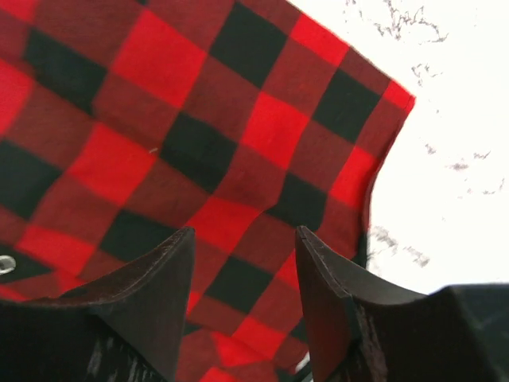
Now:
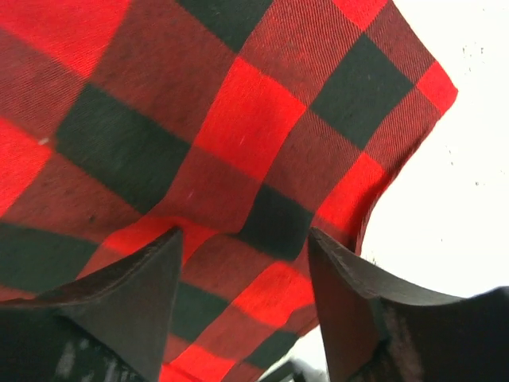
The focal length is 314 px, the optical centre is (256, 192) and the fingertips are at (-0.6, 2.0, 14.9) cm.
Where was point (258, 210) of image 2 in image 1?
[287, 192]
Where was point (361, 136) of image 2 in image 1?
[351, 134]
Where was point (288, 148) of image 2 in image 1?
[301, 146]
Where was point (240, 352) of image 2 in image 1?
[287, 323]
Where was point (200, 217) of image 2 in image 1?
[248, 200]
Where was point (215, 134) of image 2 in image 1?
[252, 140]
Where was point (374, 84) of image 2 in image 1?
[353, 98]
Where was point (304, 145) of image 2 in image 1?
[312, 143]
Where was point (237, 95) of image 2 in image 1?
[263, 113]
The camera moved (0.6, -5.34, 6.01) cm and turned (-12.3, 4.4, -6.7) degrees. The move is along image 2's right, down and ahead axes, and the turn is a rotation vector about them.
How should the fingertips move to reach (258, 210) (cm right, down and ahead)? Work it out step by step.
Same point in image 1: (287, 192)
Lens distortion: small
Corrected for the turn = (287, 192) rotated by (12.3, -4.4, 6.7) degrees = (267, 126)
Shift in y = 126 − 210 = -84 px
Pixels from centre = 126 − 192 = -66 px
Depth = (focal length × move down − pixels from centre × move ahead) / shift = (314 × (-5.34) − (-66) × 6.01) / (-84) = (-1676.76 − (-396.66)) / (-84) = -1280.1 / (-84) = 15.2 cm
Right of the camera = (x − centre x) × depth / focal length = (258 − 256) × 15.2 / 314 = 0.1 cm
Down from the camera = (y − centre y) × depth / focal length = (210 − 192) × 15.2 / 314 = 0.9 cm
From the fingertips = (right, down, depth) − fingertips = (0.1, 0.9, 15.2) − (-0.6, 2.0, 14.9) = (0.7, -1.1, 0.3) cm
Is that point where the fingertips would close? maybe
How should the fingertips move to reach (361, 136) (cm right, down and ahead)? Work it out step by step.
Same point in image 1: (351, 134)
Lens distortion: small
Corrected for the turn = (351, 134) rotated by (12.3, -4.4, 6.7) degrees = (340, 73)
Shift in y = 73 − 136 = -63 px
Pixels from centre = 73 − 192 = -119 px
Depth = (focal length × move down − pixels from centre × move ahead) / shift = (314 × (-5.34) − (-119) × 6.01) / (-63) = (-1676.76 − (-715.19)) / (-63) = -961.57 / (-63) = 15.3 cm
Right of the camera = (x − centre x) × depth / focal length = (361 − 256) × 15.3 / 314 = 5.1 cm
Down from the camera = (y − centre y) × depth / focal length = (136 − 192) × 15.3 / 314 = -2.7 cm
From the fingertips = (right, down, depth) − fingertips = (5.1, -2.7, 15.3) − (-0.6, 2.0, 14.9) = (5.7, -4.7, 0.4) cm
Is that point where the fingertips would close? no
